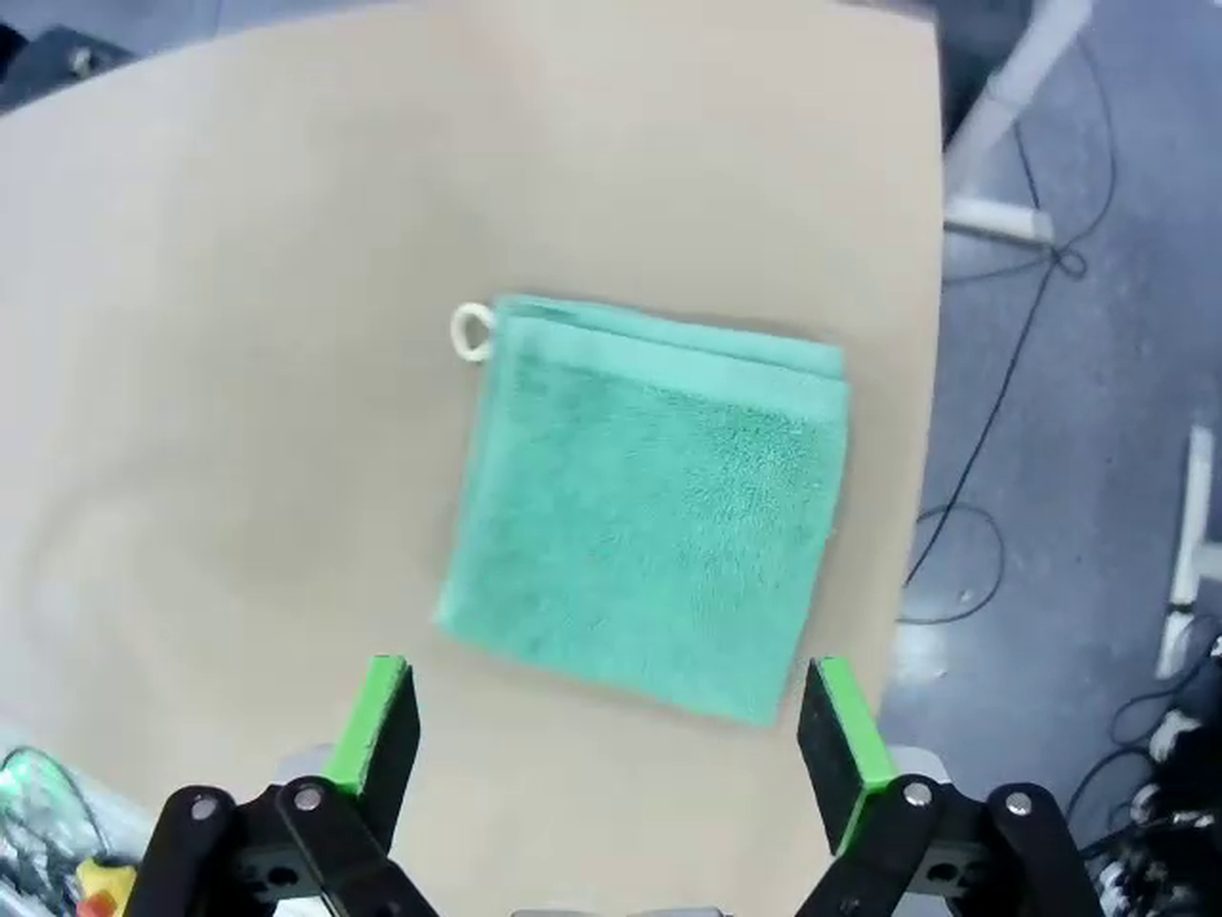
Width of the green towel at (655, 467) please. about 0.169 m
